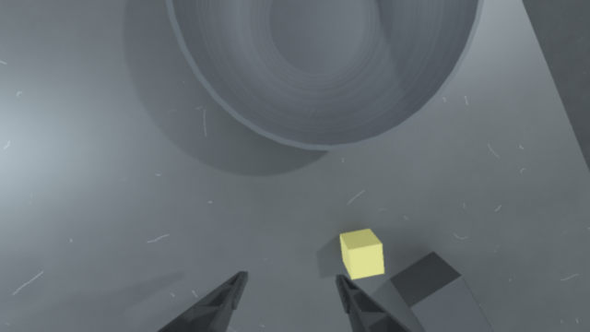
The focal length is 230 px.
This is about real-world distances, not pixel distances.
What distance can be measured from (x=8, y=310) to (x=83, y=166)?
143 mm

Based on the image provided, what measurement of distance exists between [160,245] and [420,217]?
0.221 m

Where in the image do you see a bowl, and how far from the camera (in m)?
(324, 63), 0.165 m

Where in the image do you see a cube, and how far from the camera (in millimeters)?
[361,254], 175 millimeters

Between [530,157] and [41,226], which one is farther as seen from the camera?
[530,157]

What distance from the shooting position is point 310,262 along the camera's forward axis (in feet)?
0.666

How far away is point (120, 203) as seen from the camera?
178 mm

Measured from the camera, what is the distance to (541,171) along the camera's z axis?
20.3 centimetres

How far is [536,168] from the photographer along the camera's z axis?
202mm

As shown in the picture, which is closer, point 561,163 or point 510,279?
point 561,163

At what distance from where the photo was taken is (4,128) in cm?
16.1

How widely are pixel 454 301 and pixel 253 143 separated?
20.0cm

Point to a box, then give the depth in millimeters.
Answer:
(440, 297), 180 millimeters

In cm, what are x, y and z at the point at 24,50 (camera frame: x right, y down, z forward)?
(-17.7, -7.6, 15.2)

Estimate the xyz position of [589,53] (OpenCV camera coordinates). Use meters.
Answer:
(1.109, -0.425, 0.872)

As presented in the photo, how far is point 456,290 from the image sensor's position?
7.10 inches

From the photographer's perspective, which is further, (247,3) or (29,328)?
(29,328)

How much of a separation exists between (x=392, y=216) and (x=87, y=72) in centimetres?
25.3

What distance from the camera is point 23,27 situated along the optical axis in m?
0.149

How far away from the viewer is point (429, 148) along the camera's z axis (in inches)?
7.46
